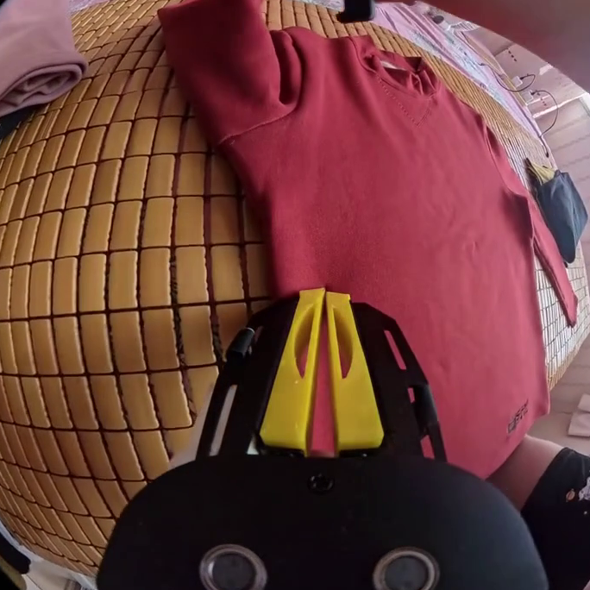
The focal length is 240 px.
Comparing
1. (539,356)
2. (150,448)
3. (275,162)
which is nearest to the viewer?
(150,448)

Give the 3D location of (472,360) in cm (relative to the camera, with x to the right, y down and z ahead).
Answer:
(20.8, 7.9, 23.4)

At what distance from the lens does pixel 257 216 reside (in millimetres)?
182

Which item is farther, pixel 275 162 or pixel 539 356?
pixel 539 356

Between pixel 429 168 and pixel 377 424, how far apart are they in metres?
0.309

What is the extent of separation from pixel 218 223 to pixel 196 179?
4.2 centimetres

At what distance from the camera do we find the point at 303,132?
0.643 feet

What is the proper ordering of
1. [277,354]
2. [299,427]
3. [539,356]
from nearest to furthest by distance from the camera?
[299,427] < [277,354] < [539,356]

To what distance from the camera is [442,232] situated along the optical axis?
241mm

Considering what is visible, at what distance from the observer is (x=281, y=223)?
0.571ft

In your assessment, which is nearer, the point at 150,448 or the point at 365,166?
the point at 150,448

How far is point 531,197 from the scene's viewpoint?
1.276ft

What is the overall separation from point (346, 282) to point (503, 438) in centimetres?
35.8

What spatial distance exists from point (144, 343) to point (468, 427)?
0.342 meters

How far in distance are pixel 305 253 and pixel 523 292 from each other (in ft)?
1.284

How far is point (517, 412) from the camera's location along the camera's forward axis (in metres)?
0.261

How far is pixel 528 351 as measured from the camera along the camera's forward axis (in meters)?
0.284

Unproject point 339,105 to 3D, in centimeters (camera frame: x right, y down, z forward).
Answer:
(4.3, -21.2, 22.2)

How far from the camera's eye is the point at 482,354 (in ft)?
0.791

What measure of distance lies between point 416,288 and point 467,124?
0.390 meters

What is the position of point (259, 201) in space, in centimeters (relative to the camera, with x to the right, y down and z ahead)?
(-2.8, -7.0, 17.6)

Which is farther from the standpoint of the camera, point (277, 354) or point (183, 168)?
point (183, 168)

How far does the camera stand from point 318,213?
19.0 centimetres
